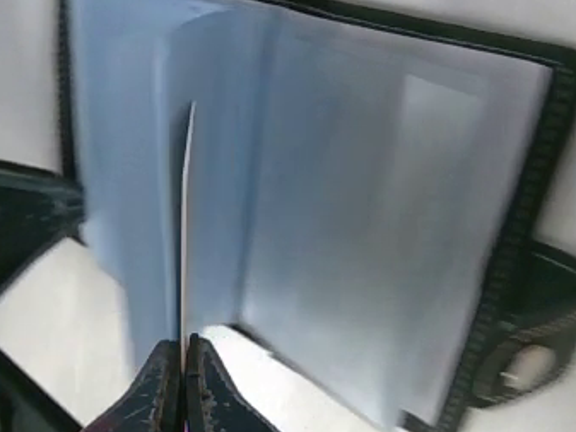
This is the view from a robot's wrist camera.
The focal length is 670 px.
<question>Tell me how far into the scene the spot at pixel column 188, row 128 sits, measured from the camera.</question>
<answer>~17.3 cm.</answer>
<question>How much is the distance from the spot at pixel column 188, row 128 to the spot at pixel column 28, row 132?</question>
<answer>~10.9 cm.</answer>
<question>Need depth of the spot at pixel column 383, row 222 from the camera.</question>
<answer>~16.6 cm.</answer>
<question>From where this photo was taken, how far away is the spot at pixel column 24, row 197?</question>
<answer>~20.2 cm.</answer>
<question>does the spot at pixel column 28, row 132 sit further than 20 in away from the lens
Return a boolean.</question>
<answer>False</answer>
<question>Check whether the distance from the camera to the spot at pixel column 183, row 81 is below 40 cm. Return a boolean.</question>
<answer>True</answer>
